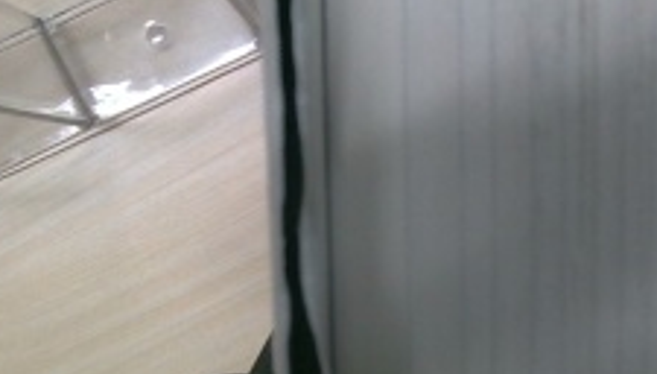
How far is the spot at (220, 305) from where the picture was taken?
Answer: 28.2cm
Tell me the distance from the viewpoint to the spot at (223, 173).
Answer: 28.0cm
Along the optical axis, what's the offset from the spot at (480, 241) to the spot at (124, 135)?
Answer: 22.7cm
Is the spot at (150, 238) at less than 17cm from the camera?
Answer: no
How far into the scene is the spot at (100, 302), counting from the camera?
Answer: 28.5cm
What's the z-distance of the spot at (208, 103) from the camera?
Answer: 28.0cm
Taking depth into account, what's the distance between the spot at (220, 305) and the spot at (100, 302)?
Answer: 5.0cm
